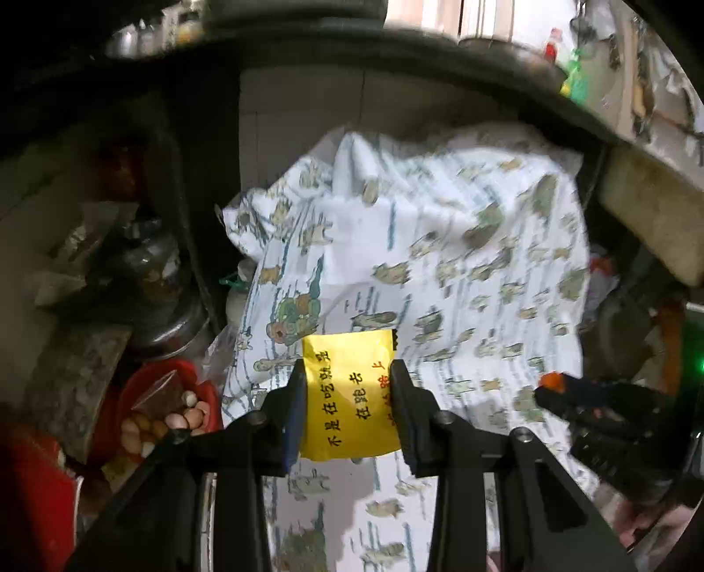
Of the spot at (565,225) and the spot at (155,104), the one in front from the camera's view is the spot at (155,104).
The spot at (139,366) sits 427 mm from the camera.
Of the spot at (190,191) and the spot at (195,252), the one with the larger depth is the spot at (195,252).
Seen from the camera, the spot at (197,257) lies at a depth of 433 mm.
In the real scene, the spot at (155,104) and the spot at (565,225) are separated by 690 mm, point to point.
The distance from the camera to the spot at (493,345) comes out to 420 mm.
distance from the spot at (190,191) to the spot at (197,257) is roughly 123 mm
